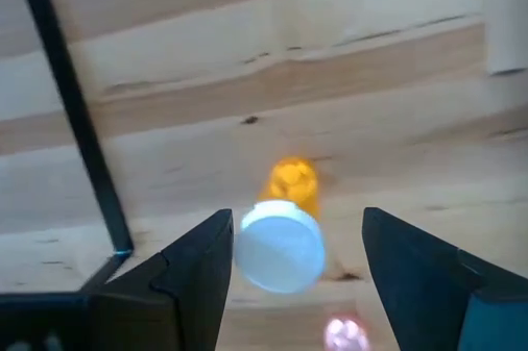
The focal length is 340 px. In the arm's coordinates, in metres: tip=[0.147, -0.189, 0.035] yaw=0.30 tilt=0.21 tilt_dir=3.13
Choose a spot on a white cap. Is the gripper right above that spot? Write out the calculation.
White cap: pixel (263, 261)
Spot straight below the gripper: (304, 221)
Offset right in the picture ≈ -0.012 m
Offset up in the picture ≈ -0.013 m
Picture right, in the arm's axes = (cos(yaw), sin(yaw)) = (cos(0.30), sin(0.30)) = (0.955, 0.296)
Picture up, in the arm's axes = (-sin(yaw), cos(yaw)) = (-0.296, 0.955)
Move = offset right * picture right + offset up * picture up = -0.012 * (0.955, 0.296) + (-0.013) * (-0.296, 0.955) = (-0.008, -0.016) m
Goal = tip + move = (0.147, -0.189) + (-0.008, -0.016) = (0.139, -0.205) m
Length of the move = sqrt((-0.008)^2 + (-0.016)^2) = 0.018 m
Lined up (within 0.02 m)? 0.018 < 0.02, so yes
